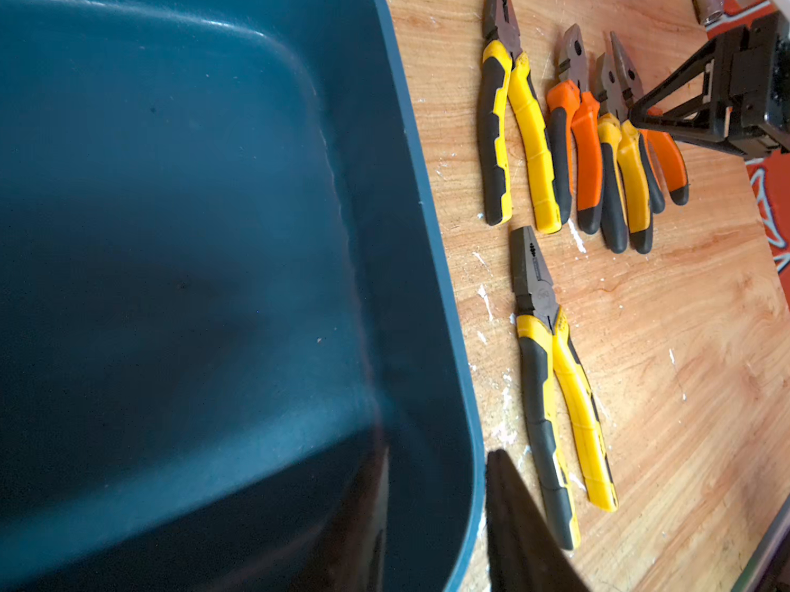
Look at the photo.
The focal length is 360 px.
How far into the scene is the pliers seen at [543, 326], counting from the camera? 218mm
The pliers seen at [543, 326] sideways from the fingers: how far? 71mm right
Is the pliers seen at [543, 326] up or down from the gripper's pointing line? down
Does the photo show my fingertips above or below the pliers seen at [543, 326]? below
